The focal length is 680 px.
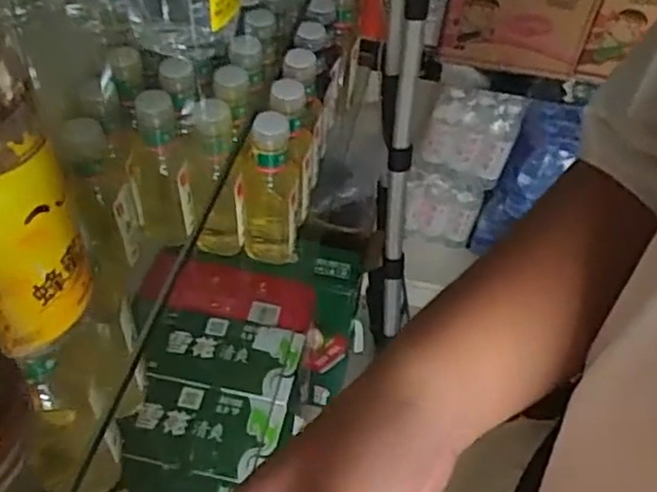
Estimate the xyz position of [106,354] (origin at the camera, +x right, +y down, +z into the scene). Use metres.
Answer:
(-0.239, 0.116, 0.727)

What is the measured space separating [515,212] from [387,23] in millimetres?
573

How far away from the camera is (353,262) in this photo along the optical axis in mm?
1123

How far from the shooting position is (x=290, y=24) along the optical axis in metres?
0.908

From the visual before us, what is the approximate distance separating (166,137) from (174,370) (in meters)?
0.380

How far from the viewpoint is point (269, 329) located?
3.390 feet

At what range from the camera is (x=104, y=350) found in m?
0.725

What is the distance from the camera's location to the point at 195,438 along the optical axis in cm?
91.8

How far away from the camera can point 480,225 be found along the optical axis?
167.2 centimetres

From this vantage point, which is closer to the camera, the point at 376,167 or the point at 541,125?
the point at 376,167

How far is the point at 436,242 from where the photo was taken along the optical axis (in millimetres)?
1689

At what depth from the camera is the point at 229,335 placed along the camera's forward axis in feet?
3.421

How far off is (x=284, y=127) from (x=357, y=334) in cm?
61.2

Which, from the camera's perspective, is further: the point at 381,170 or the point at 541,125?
the point at 541,125

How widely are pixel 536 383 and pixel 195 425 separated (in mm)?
713

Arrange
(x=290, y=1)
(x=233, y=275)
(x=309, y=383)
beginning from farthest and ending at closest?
(x=309, y=383) → (x=233, y=275) → (x=290, y=1)

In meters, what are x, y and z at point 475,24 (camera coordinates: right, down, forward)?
(0.243, -0.366, 1.116)

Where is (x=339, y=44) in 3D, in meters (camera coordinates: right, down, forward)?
(0.016, -0.289, 0.970)

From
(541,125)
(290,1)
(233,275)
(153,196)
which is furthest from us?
(541,125)

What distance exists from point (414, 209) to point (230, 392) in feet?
2.696

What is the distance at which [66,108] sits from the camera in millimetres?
696

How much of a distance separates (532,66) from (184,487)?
2.857 ft
